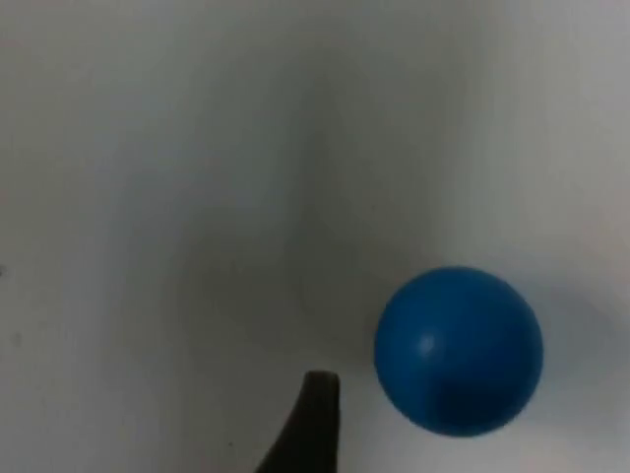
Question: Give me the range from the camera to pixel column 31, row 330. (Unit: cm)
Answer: 18.6 cm.

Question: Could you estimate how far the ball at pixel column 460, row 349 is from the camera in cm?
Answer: 14.9 cm.

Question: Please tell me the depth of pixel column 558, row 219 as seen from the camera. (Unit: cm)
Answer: 18.1 cm.

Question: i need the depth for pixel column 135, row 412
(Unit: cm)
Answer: 18.8 cm.

